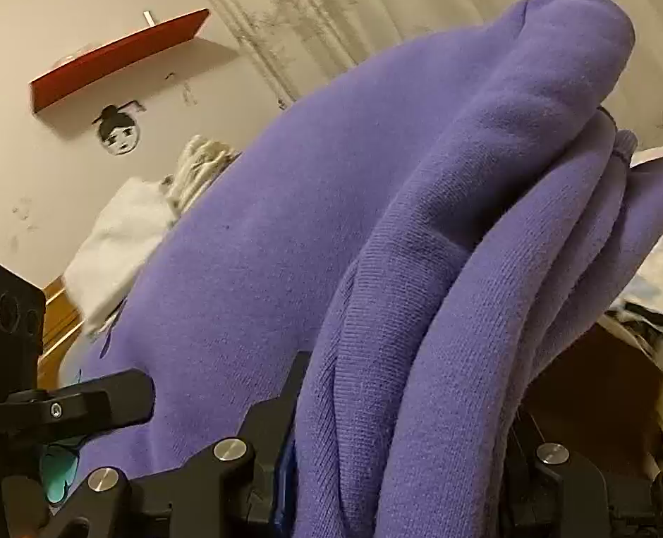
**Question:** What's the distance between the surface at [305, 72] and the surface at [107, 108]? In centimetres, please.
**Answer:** About 95.9 centimetres.

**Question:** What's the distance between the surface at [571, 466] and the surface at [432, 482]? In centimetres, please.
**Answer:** About 3.0 centimetres.

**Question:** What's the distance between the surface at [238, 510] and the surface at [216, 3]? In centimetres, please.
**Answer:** About 259.2 centimetres.

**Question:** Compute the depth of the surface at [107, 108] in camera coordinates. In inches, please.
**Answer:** 67.3 inches, roughly.

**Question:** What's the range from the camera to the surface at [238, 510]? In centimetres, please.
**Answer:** The depth is 7.0 centimetres.

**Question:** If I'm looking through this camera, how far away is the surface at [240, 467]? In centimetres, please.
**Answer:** The surface at [240, 467] sits about 7.7 centimetres away.

